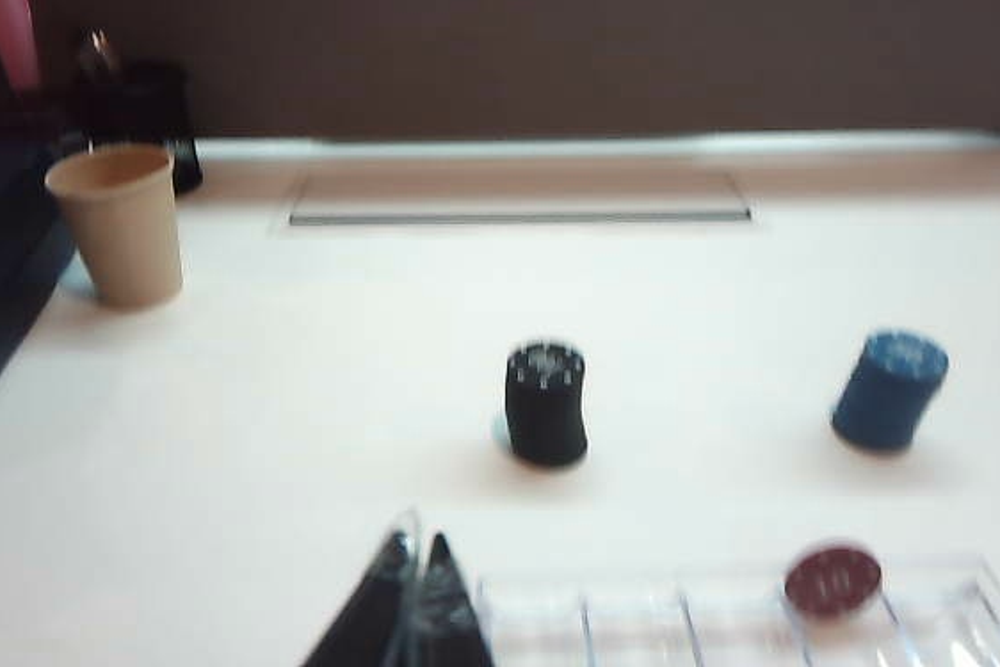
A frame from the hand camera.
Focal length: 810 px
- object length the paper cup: 10.8 cm
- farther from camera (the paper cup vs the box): the paper cup
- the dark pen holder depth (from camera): 64.7 cm
